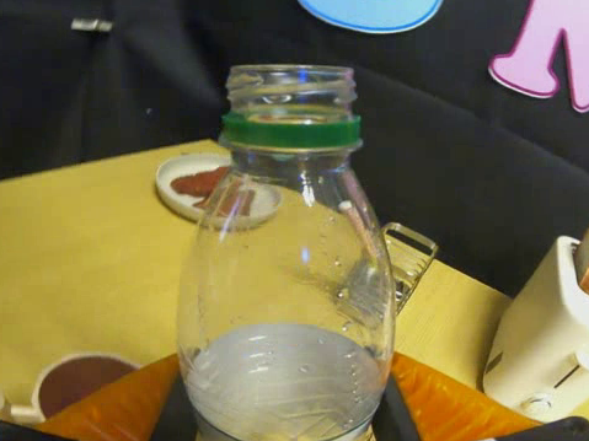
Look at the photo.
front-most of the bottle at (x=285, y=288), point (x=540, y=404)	The bottle at (x=285, y=288).
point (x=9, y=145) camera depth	796 millimeters.
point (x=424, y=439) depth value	87 millimeters.
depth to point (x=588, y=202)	491 millimeters.
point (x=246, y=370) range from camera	94 millimeters.
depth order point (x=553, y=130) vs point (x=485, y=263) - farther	Point (x=485, y=263).
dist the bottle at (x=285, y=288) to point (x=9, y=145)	1017 millimeters.
